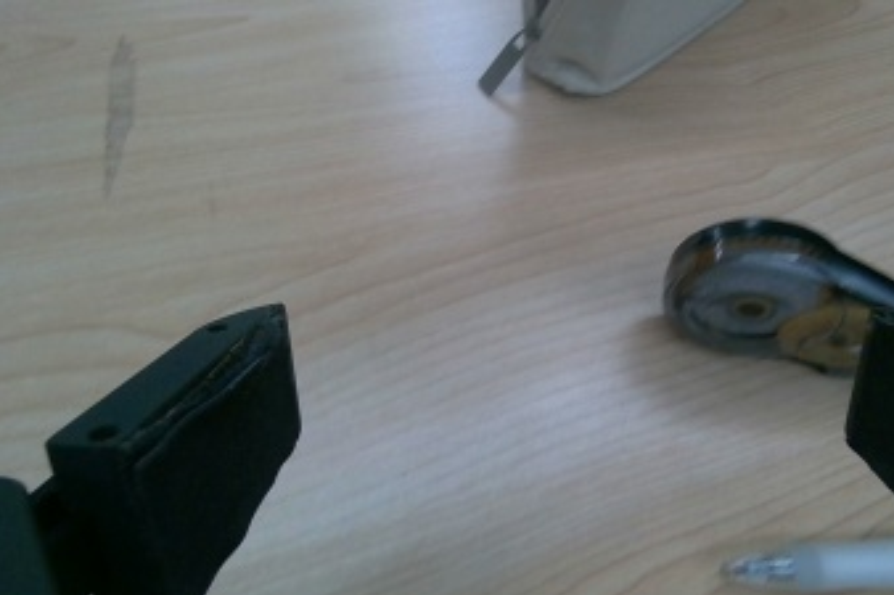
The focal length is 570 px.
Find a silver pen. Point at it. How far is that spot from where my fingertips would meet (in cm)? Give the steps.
Where the fingertips would meet: at (565, 350), depth: about 11.2 cm
Silver pen: at (850, 564), depth: about 14.3 cm
Ahead = object depth - fingertip depth = 14.3 - 11.2 = 3.1 cm
Right of the fingertips: about 7.5 cm
Down from the fingertips: about 5.6 cm
Straight-line distance = sqrt(ahead^2 + right^2 + down^2) = sqrt(3.1^2 + 7.5^2 + 5.6^2) = 9.9 cm
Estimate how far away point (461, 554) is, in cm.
14.7
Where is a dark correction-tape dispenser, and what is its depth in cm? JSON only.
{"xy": [781, 300], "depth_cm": 14.7}
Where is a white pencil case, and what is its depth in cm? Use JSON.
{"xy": [614, 40], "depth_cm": 22.3}
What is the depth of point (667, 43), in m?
0.252
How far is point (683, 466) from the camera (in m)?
0.162
